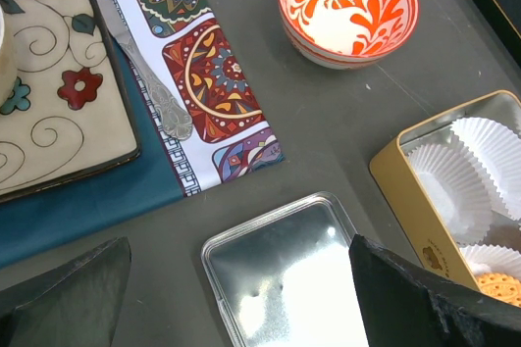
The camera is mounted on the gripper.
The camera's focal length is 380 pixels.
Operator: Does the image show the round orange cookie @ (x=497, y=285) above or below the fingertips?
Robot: below
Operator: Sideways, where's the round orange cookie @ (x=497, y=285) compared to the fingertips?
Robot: 0.197m to the right
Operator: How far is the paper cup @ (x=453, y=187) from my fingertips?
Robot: 0.241m
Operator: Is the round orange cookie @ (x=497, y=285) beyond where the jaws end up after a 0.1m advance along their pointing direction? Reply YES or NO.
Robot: NO
